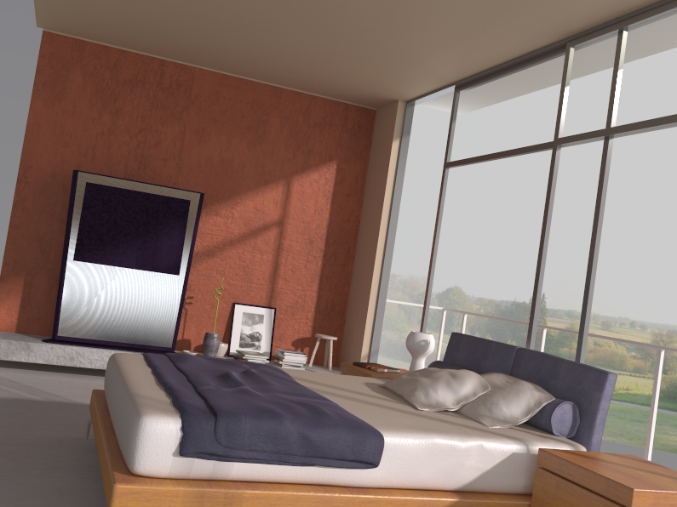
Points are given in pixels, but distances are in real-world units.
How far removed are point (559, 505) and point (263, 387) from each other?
1521 millimetres

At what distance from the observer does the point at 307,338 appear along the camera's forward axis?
8146mm

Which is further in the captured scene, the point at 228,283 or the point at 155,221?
the point at 228,283

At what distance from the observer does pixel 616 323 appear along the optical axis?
2279cm

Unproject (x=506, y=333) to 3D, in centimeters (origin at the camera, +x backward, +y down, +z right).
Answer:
(-2384, 251, 530)

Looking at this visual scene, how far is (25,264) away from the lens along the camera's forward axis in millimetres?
7163

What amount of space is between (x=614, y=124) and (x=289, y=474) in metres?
3.13

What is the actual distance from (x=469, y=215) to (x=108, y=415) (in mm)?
21296

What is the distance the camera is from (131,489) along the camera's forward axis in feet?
9.60

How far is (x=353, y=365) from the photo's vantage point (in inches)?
233

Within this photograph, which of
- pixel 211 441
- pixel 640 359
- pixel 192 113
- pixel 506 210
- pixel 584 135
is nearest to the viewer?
pixel 211 441

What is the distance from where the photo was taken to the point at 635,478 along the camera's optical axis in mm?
3151

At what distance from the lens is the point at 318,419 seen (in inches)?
129

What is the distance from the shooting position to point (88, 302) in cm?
692

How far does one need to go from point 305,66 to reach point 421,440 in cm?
458

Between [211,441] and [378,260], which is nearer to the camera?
[211,441]

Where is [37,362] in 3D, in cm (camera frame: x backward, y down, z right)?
(-668, 96, -264)

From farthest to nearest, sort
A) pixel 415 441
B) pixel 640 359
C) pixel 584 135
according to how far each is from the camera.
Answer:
pixel 640 359, pixel 584 135, pixel 415 441

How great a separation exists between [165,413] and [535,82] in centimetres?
473

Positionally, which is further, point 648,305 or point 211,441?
point 648,305

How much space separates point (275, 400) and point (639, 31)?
3.52m

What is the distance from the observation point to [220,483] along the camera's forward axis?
311 centimetres

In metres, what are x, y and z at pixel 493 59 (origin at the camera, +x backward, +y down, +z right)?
(-6.09, -1.57, 1.26)
